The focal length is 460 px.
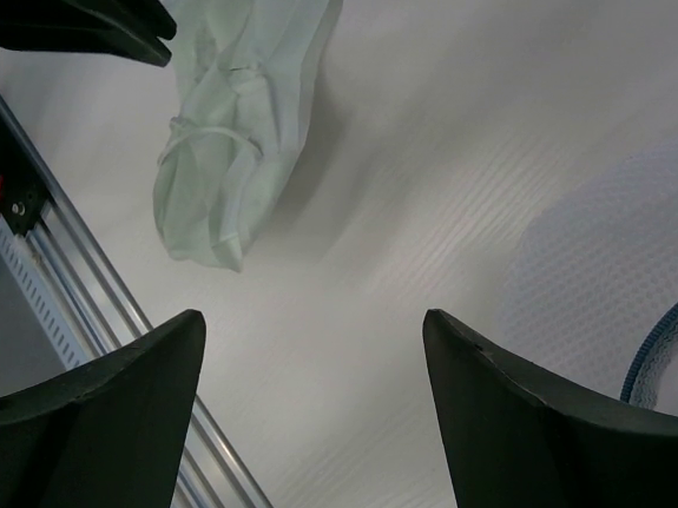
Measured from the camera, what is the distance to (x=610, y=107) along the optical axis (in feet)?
0.70

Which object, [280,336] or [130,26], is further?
[280,336]

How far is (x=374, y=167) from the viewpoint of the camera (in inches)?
10.78

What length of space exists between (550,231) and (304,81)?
17.3cm

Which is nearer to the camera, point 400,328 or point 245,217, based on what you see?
point 245,217

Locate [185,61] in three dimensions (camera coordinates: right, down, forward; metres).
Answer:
(-0.114, -0.143, 0.340)

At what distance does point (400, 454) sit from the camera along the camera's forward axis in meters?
0.28

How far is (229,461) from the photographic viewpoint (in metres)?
0.35

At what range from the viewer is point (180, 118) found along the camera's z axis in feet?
1.07

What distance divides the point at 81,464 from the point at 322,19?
0.910 feet

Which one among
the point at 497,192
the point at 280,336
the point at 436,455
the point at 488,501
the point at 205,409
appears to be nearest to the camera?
the point at 488,501

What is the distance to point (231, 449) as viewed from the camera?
352 mm

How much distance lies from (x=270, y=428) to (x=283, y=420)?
0.050 feet

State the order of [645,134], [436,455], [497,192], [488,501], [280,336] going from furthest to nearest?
[280,336] > [436,455] > [497,192] > [645,134] > [488,501]

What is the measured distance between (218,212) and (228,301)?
92mm

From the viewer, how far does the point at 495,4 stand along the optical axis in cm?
23.3

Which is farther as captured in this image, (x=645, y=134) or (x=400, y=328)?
(x=400, y=328)

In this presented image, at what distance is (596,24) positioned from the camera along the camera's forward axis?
0.21 metres

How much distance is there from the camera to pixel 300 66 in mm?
291

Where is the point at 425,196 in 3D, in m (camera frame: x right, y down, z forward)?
(0.048, -0.032, 0.260)

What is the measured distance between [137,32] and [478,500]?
0.766ft

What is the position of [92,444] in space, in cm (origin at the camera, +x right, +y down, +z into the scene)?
(-4.1, 3.2, 7.5)

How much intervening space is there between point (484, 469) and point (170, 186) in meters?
0.28
